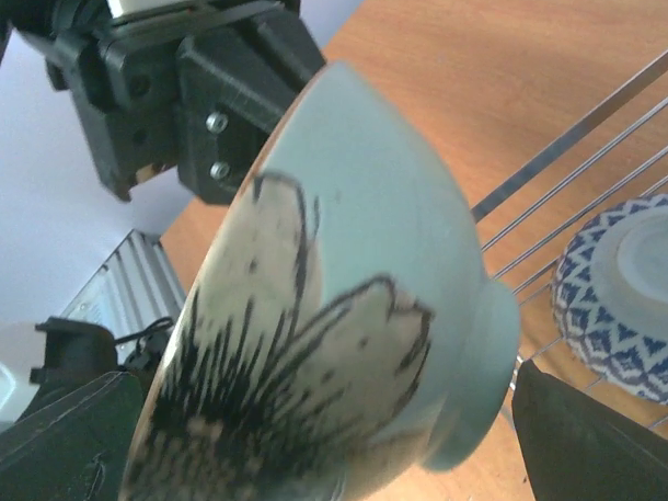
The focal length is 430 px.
What depth does the camera see the spot at <52, 259> at? I need it in mm. Just the number.
632
Find the depth of the pale green glazed ceramic bowl located at <338, 269>. I need it in mm. Just the number.
67
I want to know how far the spot at <16, 412> is from the camera. I need it in mm. Just the number.
327
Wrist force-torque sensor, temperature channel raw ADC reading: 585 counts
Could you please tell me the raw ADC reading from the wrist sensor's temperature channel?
585 counts
Depth estimate for the spot at <199, 191>, please. I need it in mm. Just the number.
171
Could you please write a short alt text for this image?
A pale green bowl with a dark floral design is held up close to a robot's wrist camera, above a wooden surface with a wire rack.
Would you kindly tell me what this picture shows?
It shows a pale green ceramic bowl with a painted flower-like pattern close to the camera, with black robot parts at the upper left and a blue-and-white patterned dish resting in a metal wire rack on a wooden surface.
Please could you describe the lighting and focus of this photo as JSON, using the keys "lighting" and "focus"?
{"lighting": "fairly even indoor light, with the lower part of the nearest object in shadow", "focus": "slightly soft overall"}
